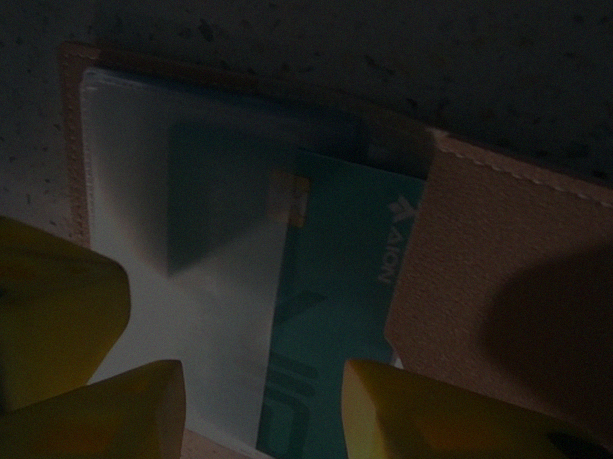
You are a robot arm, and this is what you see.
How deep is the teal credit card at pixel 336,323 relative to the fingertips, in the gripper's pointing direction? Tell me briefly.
1.3 cm in the pointing direction.
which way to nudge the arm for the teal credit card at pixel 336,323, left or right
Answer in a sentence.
I'd say right.
